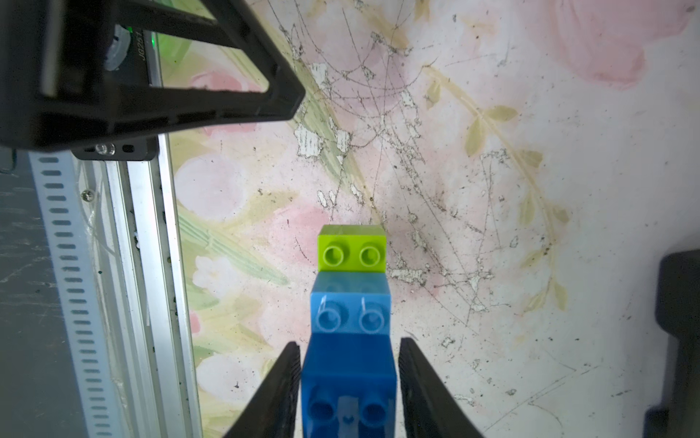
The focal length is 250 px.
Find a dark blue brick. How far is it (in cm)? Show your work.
Pixel: (349, 372)
Edges: (301, 384), (396, 384)
Span in pixels = 396 - 301 = 95 px
Actual span ≈ 3.1 cm
Distance = focal length · actual span / span in pixels = 250 · 3.1 / 95 = 8.2 cm
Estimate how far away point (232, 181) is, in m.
0.225
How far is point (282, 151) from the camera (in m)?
0.218
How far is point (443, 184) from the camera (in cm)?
21.9
